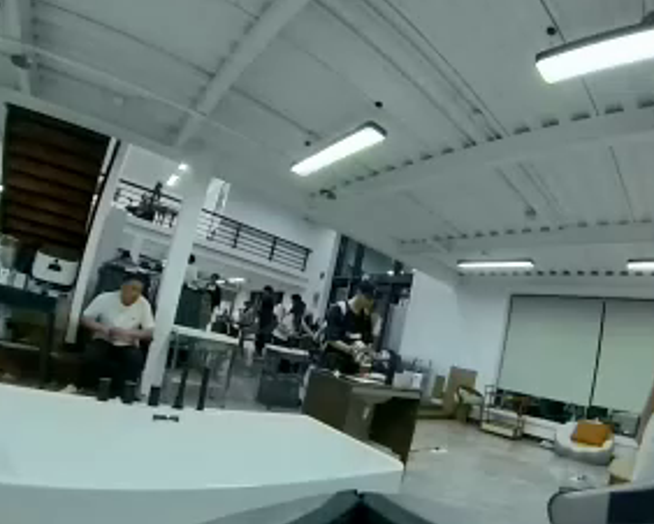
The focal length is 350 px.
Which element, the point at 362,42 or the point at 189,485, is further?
the point at 362,42

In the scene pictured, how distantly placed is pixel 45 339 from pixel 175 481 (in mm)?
3111

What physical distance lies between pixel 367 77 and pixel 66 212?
4.230m

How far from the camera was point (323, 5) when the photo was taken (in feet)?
6.694

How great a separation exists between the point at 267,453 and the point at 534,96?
280.0cm

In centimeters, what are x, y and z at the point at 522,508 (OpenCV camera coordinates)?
(153.3, 189.4, 206.7)

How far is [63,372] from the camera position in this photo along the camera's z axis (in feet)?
9.935

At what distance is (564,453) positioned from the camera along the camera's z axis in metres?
3.954

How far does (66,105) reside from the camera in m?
3.288

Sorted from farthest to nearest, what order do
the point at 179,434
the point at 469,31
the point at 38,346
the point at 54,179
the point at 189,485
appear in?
the point at 54,179 > the point at 38,346 > the point at 469,31 > the point at 179,434 > the point at 189,485

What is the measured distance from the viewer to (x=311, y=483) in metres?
0.891

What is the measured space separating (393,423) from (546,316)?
4557mm

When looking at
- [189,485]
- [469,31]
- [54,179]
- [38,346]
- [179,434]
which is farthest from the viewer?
[54,179]

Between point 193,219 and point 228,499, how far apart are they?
12.205 feet

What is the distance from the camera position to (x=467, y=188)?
385.1 centimetres

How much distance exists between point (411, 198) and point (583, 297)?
3709 millimetres

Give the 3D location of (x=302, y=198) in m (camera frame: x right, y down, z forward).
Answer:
(-0.349, -0.914, 5.052)

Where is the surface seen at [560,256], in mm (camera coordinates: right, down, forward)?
(3583, -191, 4811)

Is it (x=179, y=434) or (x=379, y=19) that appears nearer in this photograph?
(x=179, y=434)

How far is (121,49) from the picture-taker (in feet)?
8.700

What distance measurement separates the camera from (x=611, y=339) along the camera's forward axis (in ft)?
15.417

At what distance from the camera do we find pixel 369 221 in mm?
5469

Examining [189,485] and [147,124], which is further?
[147,124]
